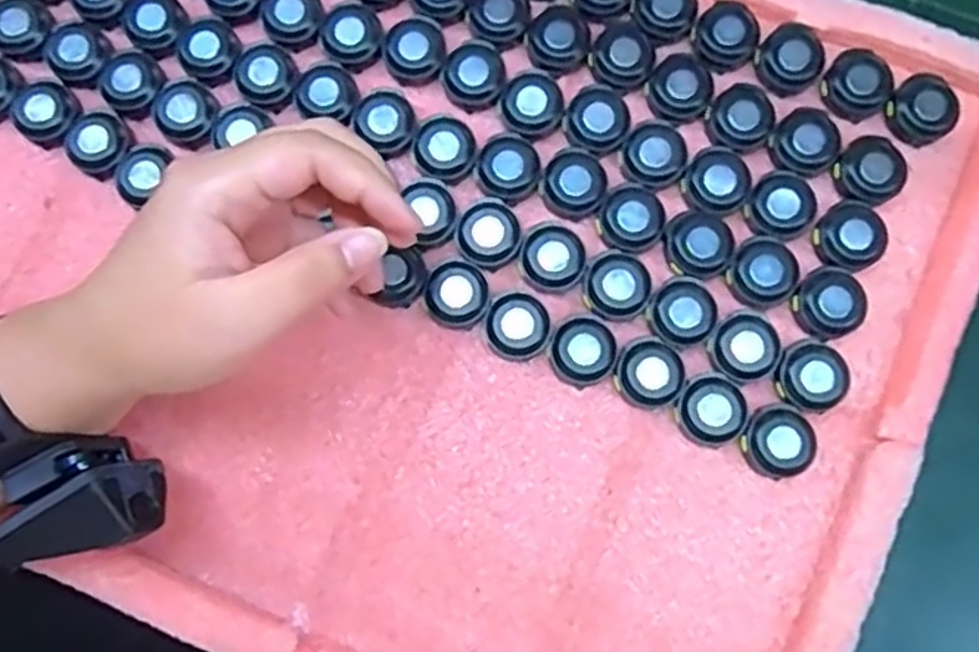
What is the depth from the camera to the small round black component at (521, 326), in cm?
36.9
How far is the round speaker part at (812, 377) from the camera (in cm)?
35.9
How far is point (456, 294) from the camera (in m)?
0.36
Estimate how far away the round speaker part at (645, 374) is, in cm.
36.5
